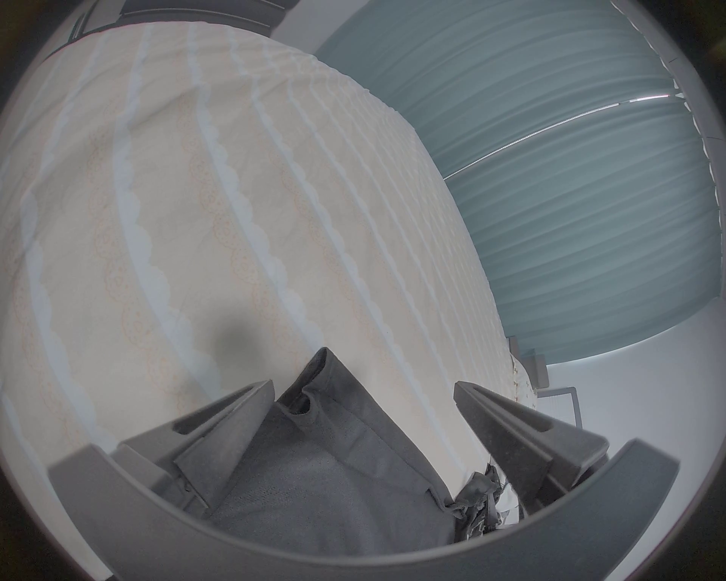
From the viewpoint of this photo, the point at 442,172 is 44.5 inches away.
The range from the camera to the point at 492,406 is 2.6 inches.
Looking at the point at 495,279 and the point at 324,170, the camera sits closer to the point at 324,170.
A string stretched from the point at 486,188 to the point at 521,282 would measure 27.0 inches.
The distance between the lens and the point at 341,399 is 5.7 inches.
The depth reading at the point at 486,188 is 40.7 inches.
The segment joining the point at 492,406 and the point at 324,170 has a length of 10.4 inches.
